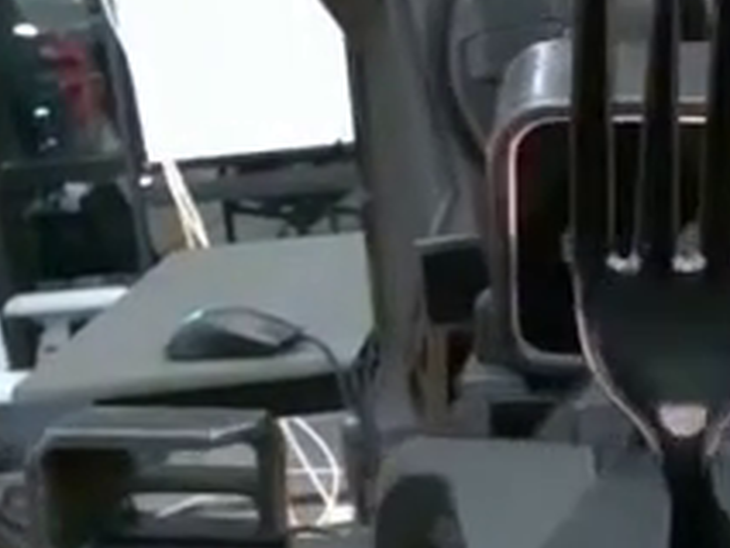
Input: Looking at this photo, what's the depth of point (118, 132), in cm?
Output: It's roughly 344.2 centimeters from the lens.
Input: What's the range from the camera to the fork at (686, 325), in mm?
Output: The depth is 102 millimeters.
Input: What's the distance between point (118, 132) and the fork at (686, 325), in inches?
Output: roughly 135.4 inches
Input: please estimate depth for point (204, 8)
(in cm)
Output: 310.1 centimeters from the camera.
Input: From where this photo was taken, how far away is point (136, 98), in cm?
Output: Depth: 318.6 centimeters.
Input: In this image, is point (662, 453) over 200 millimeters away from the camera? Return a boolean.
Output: false
